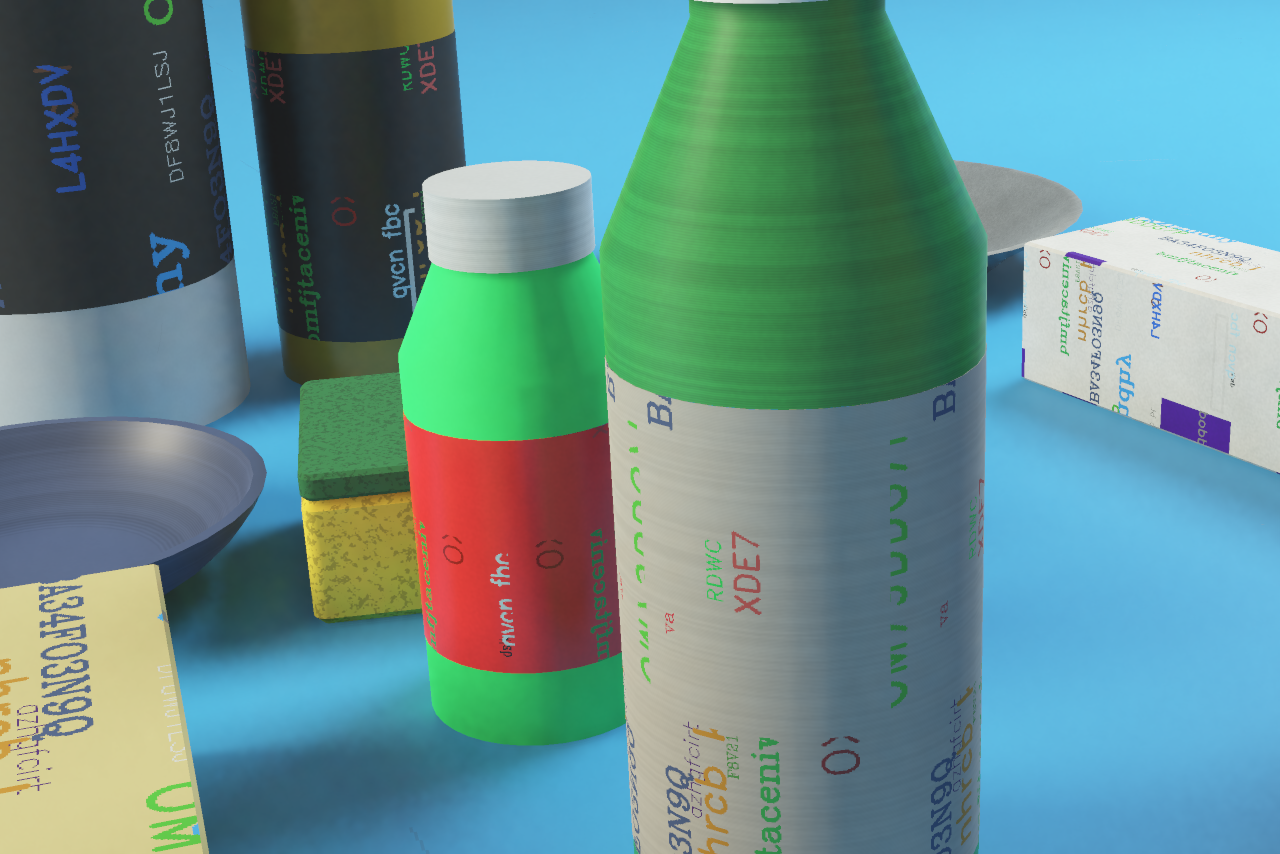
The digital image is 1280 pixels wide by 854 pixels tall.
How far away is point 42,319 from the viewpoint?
1.631 ft

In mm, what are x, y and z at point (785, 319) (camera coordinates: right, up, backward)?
(18, 14, -241)

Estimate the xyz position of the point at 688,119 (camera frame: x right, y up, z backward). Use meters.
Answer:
(0.006, 0.040, -0.248)

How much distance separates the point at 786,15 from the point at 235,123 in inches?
29.18

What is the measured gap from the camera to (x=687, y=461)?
0.254 meters

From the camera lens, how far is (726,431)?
24.9cm

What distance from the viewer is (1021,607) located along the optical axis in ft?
1.305

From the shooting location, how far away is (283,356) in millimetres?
565

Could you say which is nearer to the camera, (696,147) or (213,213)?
(696,147)

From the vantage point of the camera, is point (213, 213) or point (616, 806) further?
point (213, 213)

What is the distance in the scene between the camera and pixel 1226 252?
49.8cm

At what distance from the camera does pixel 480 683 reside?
35.2 cm

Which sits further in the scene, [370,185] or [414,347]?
[370,185]

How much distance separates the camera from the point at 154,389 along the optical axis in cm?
51.4

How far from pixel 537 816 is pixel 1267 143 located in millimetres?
568

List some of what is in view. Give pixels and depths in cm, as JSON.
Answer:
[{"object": "bottle", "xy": [514, 458], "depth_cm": 33.4}]

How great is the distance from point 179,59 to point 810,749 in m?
0.313

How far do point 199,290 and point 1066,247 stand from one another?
0.234 meters
